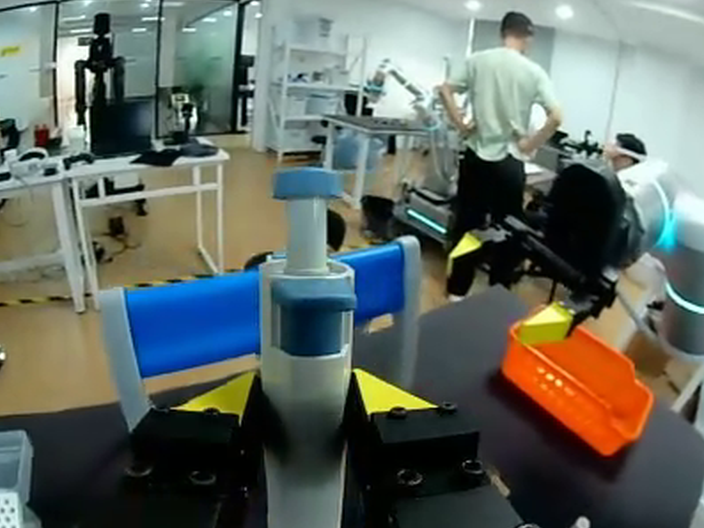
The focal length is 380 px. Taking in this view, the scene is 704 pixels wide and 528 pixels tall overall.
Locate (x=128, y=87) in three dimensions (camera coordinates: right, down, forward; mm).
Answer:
(-3194, -2551, 4320)

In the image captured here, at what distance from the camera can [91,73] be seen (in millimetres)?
2104

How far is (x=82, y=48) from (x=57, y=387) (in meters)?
4.984

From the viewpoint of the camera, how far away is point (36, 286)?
162.9cm

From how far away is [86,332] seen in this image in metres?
1.473

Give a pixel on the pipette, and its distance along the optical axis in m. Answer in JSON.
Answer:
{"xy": [305, 394], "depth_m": 0.095}

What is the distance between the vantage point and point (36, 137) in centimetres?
364.9

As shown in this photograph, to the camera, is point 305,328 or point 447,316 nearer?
point 305,328

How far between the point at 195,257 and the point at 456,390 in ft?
6.717

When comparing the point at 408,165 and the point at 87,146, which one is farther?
the point at 408,165

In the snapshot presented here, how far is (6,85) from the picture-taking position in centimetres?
307.3

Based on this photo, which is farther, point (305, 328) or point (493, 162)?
point (493, 162)

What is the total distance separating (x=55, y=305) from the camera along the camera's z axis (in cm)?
155.0

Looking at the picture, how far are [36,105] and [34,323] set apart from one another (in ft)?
14.137

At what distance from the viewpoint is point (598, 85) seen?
3.932 m

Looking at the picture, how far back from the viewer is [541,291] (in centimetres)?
246.6

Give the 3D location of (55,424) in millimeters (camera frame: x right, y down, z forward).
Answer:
(-383, 230, 355)

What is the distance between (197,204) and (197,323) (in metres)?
2.076
